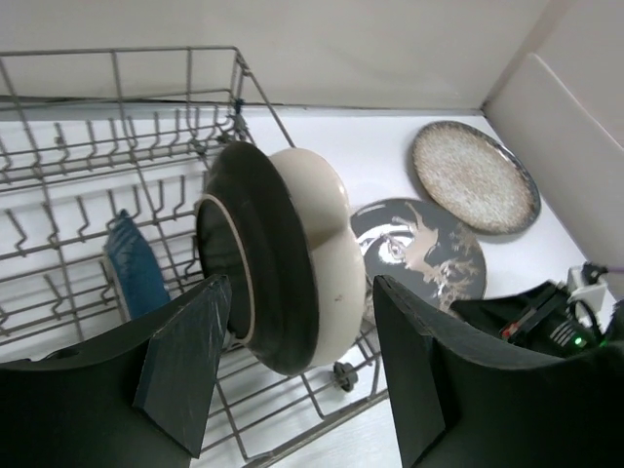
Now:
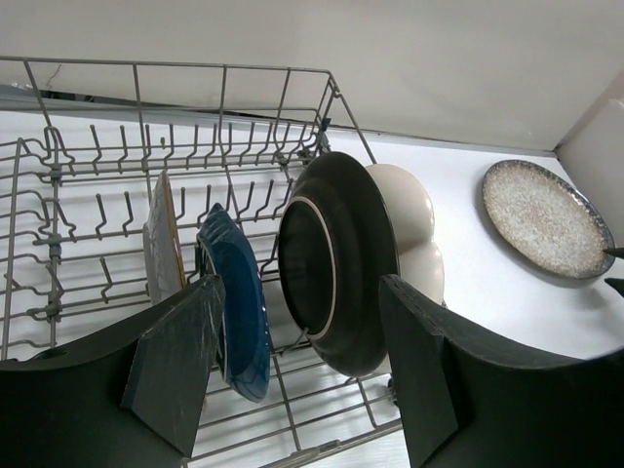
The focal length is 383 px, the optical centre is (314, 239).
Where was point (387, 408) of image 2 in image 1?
[334, 393]
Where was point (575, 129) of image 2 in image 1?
[498, 84]
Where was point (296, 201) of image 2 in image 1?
[205, 199]
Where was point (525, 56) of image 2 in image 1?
[441, 14]
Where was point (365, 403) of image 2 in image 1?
[309, 394]
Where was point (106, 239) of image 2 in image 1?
[0, 262]
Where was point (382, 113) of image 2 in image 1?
[304, 86]
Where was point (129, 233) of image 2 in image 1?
[28, 252]
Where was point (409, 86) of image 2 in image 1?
[328, 54]
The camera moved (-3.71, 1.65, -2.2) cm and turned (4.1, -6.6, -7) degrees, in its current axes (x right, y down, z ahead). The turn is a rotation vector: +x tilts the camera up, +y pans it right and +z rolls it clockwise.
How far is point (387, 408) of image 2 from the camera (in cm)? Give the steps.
In image 1: (334, 393)
Lens distortion: small
Without the rotation = (334, 393) rotated by (-4.1, 6.6, 7) degrees = (358, 432)
Parallax in x = 358 - 387 = -29 px
Pixels from centre = 358 - 314 = 44 px
Depth = (focal length * move right - pixels from centre * move ahead) / parallax = (383 * (-3.71) - 44 * (-2.2)) / (-29) = (-1420.93 - (-96.8)) / (-29) = -1324.13 / (-29) = 45.7 cm
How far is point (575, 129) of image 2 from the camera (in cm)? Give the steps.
In image 1: (498, 84)
Lens distortion: small
Without the rotation = (498, 84) rotated by (-4.1, 6.6, 7) degrees = (567, 133)
Parallax in x = 567 - 575 = -8 px, too small to triangulate
Estimated depth ~ 87.1 cm
